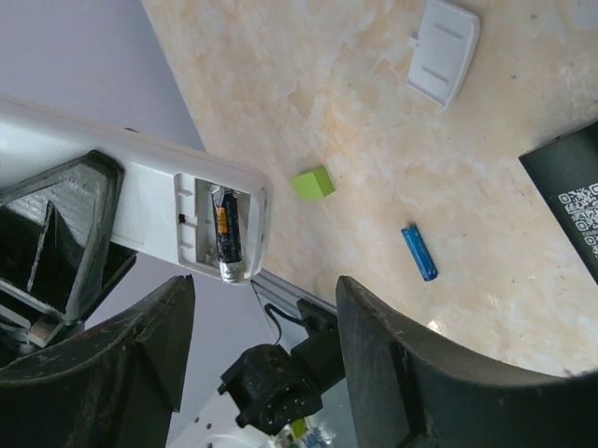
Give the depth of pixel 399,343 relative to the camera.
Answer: 8.6 centimetres
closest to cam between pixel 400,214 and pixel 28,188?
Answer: Pixel 28,188
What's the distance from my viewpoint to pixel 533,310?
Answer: 24.7 centimetres
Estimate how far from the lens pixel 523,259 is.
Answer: 23.5 centimetres
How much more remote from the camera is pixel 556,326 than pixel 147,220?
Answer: 7.8 centimetres
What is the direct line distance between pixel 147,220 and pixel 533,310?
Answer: 22.4 centimetres
